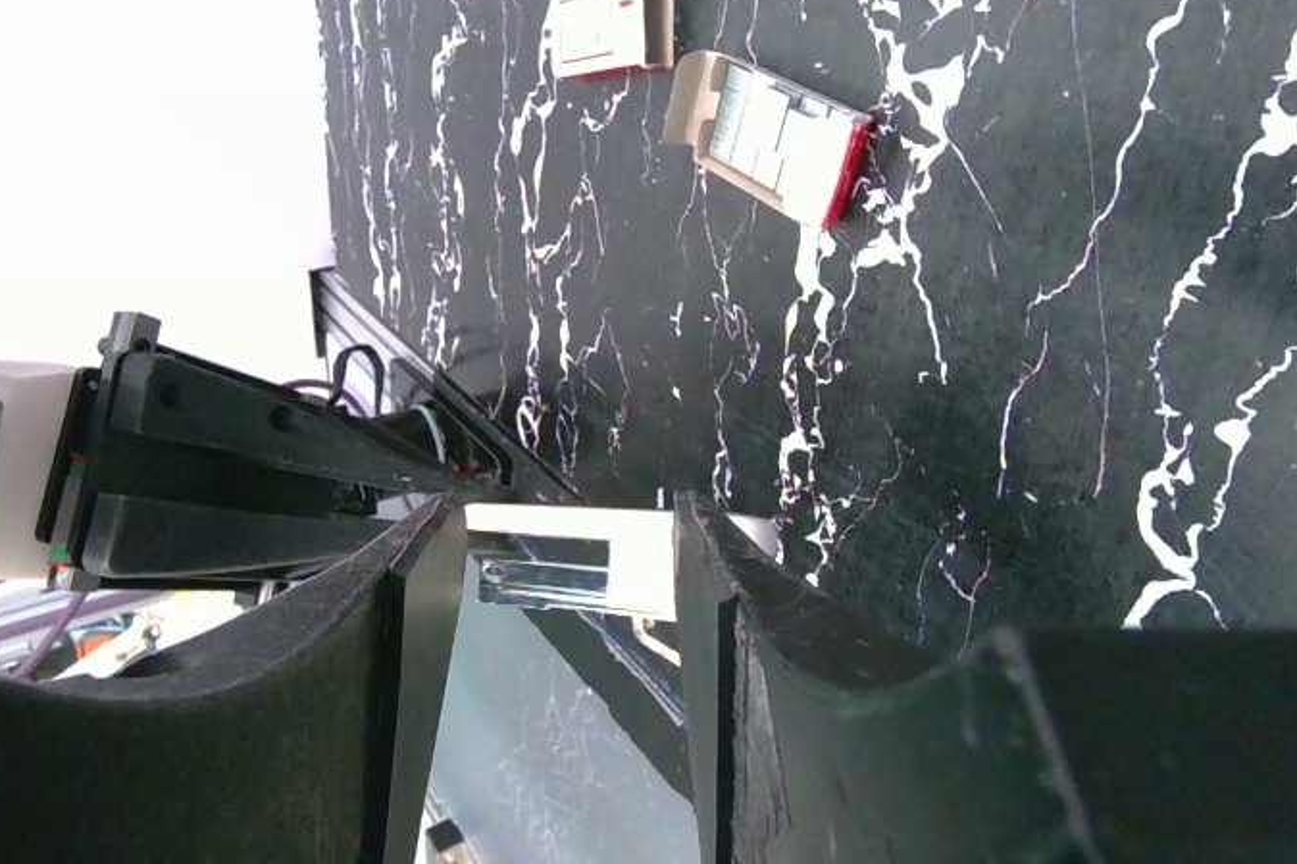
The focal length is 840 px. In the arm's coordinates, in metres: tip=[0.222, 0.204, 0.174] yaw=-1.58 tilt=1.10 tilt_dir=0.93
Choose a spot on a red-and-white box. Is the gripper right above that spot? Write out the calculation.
Red-and-white box: pixel (609, 8)
Spot straight below the gripper: (1061, 373)
Gap right in the picture ≈ -0.197 m
Gap up in the picture ≈ 0.113 m
Picture right, in the arm's axes = (cos(yaw), sin(yaw)) = (cos(-1.58), sin(-1.58)) = (-0.009, -1.000)
Picture up, in the arm's axes = (-sin(yaw), cos(yaw)) = (1.000, -0.009)
Move = gap right × picture right + gap up × picture up = -0.197 × (-0.009, -1.000) + 0.113 × (1.000, -0.009) = (0.115, 0.196) m
Goal = tip + move = (0.222, 0.204) + (0.115, 0.196) = (0.337, 0.400) m
Distance to move = √(0.115² + 0.196²) = 0.227 m
Lined up (within 0.02 m)? 0.227 ≥ 0.02, so no
